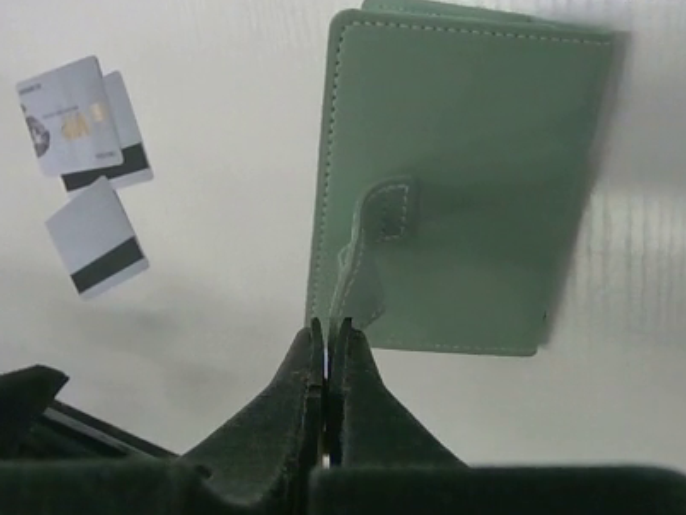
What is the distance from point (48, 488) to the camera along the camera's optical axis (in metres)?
0.034

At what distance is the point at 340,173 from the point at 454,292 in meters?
0.052

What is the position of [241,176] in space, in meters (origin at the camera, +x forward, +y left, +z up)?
(0.287, 0.043, 0.035)

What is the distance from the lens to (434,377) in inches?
10.11

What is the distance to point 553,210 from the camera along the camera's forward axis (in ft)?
0.636

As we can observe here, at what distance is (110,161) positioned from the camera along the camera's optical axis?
1.130ft

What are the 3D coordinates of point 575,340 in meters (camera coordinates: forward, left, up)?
(0.214, -0.075, -0.027)

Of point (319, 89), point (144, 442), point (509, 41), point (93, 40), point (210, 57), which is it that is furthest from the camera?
point (144, 442)

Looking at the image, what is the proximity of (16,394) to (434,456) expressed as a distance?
0.249 m

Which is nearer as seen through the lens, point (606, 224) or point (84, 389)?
point (606, 224)

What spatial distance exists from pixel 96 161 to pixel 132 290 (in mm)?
73

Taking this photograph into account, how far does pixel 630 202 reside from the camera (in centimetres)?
18.9

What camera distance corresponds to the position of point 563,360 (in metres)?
0.219

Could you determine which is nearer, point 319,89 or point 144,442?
point 319,89

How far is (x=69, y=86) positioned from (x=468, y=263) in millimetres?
247

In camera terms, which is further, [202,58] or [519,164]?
[202,58]

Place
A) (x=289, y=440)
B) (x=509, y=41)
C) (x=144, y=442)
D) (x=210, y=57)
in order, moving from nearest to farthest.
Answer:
(x=289, y=440) → (x=509, y=41) → (x=210, y=57) → (x=144, y=442)

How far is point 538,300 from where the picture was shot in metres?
0.209

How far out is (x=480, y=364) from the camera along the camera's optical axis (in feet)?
0.791

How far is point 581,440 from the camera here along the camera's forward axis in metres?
0.225

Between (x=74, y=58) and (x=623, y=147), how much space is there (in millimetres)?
270

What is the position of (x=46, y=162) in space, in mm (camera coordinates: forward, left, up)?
(384, 168, 54)
